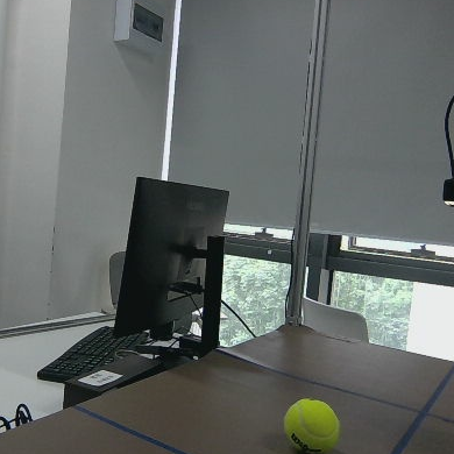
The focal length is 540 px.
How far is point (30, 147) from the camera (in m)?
2.48
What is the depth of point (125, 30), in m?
2.61
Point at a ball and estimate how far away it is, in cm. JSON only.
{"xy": [311, 421], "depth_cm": 67.8}
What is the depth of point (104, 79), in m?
2.59
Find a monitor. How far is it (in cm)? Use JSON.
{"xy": [171, 276], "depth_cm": 121.2}
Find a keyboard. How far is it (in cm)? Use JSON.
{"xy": [93, 352], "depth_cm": 134.2}
